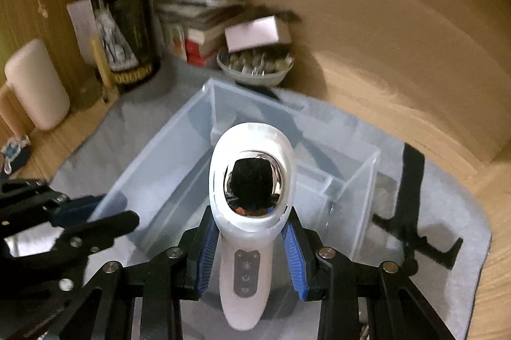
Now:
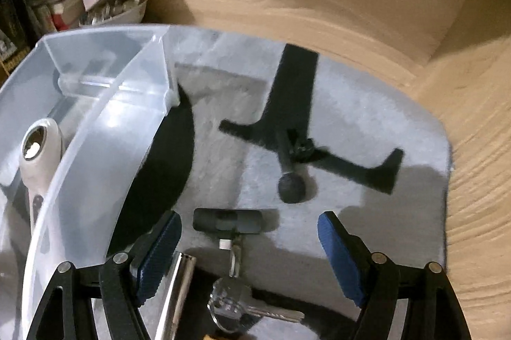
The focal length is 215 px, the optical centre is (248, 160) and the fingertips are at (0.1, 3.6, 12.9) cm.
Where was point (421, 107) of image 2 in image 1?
[478, 204]
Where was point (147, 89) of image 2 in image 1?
[327, 179]
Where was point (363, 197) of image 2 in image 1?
[437, 272]
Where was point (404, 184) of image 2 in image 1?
[459, 263]
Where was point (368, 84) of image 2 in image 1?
[453, 187]
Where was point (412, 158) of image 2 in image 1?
[467, 245]
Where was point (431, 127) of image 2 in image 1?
[482, 223]
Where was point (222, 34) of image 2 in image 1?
[359, 122]
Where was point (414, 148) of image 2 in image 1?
[469, 238]
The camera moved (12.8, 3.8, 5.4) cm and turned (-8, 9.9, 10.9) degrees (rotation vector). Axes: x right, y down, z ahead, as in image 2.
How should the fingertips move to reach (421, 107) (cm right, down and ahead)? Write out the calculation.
Same point in image 1: (478, 204)
Lens distortion: too large to triangulate
Depth by eye ≈ 18.6 cm
Right of the camera ≈ 20.4 cm
Down from the camera ≈ -6.2 cm
Offset = (right, down, depth) − fingertips = (20.4, -6.2, 18.6) − (0.1, 3.6, 12.9) = (20.3, -9.8, 5.7) cm
Between the fingers? no
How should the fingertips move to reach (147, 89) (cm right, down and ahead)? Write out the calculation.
Same point in image 1: (327, 179)
Lens distortion: too large to triangulate
Depth by eye ≈ 16.5 cm
Right of the camera ≈ -8.8 cm
Down from the camera ≈ -6.2 cm
Offset = (right, down, depth) − fingertips = (-8.8, -6.2, 16.5) − (0.1, 3.6, 12.9) = (-8.9, -9.8, 3.6) cm
Between the fingers? no
